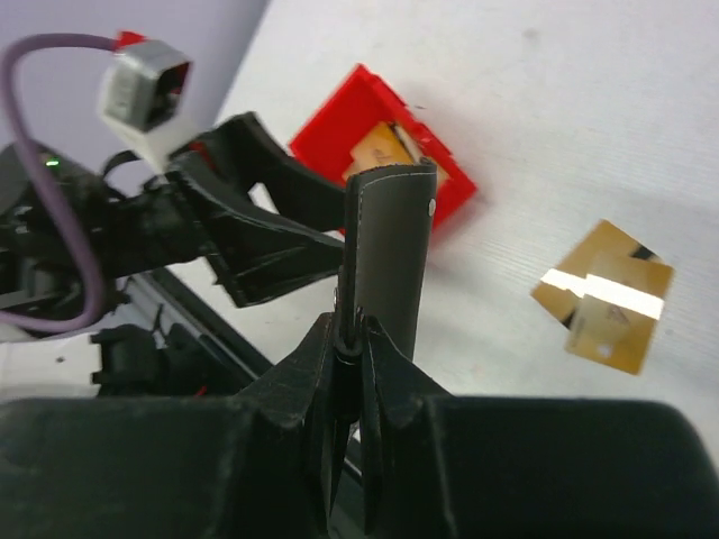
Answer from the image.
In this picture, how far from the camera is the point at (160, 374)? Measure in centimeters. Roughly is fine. 53 centimeters
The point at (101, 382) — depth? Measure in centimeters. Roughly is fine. 47 centimeters
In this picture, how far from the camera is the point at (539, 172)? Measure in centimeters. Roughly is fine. 40 centimeters
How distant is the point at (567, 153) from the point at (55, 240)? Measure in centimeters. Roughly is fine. 40 centimeters
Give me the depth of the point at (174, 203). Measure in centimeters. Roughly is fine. 27 centimeters
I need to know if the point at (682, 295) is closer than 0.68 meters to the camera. yes
